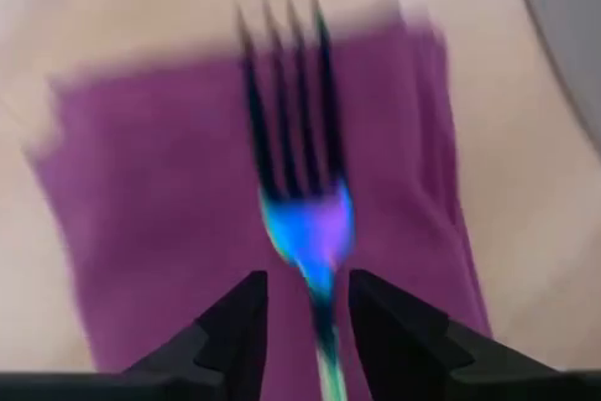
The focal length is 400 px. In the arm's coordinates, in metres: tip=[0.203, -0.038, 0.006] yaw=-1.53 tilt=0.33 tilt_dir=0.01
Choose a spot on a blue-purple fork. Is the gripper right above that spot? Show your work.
Blue-purple fork: pixel (312, 225)
Where the gripper would land: (306, 279)
Error right in the image ≈ 0.002 m
Error up in the image ≈ 0.016 m
Image right, in the arm's axes = (cos(yaw), sin(yaw)) = (cos(-1.53), sin(-1.53)) = (0.041, -0.999)
Image up, in the arm's axes = (-sin(yaw), cos(yaw)) = (0.999, 0.041)
Move = error right · image right + error up · image up = 0.002 · (0.041, -0.999) + 0.016 · (0.999, 0.041) = (0.016, -0.001) m
Goal = tip + move = (0.203, -0.038) + (0.016, -0.001) = (0.219, -0.039) m
Length of the move = √(0.016² + (-0.001)²) = 0.016 m
Lined up (within 0.02 m)? 0.016 < 0.02, so yes
